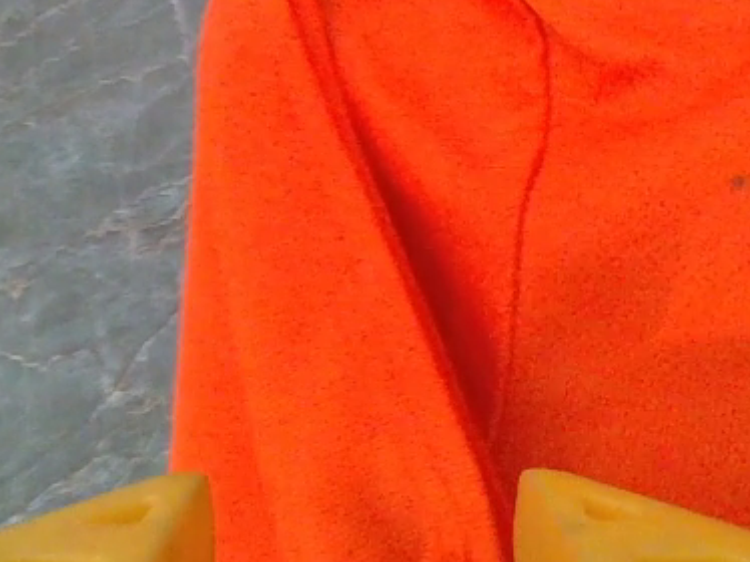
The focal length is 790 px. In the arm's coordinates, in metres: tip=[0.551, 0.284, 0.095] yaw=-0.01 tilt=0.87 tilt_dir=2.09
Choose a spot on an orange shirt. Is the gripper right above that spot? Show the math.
Orange shirt: at (674, 139)
Where the gripper would land: (504, 484)
Error right in the picture ≈ 0.031 m
Error up in the picture ≈ 0.058 m
Picture right, in the arm's axes = (cos(yaw), sin(yaw)) = (cos(-0.01), sin(-0.01)) = (1.000, -0.010)
Picture up, in the arm's axes = (-sin(yaw), cos(yaw)) = (0.010, 1.000)
Move = error right × picture right + error up × picture up = 0.031 × (1.000, -0.010) + 0.058 × (0.010, 1.000) = (0.032, 0.058) m
New position = tip + move = (0.551, 0.284) + (0.032, 0.058) = (0.583, 0.342) m
Length of the move = √(0.032² + 0.058²) = 0.066 m
Lined up (within 0.02 m)? 0.066 ≥ 0.02, so no
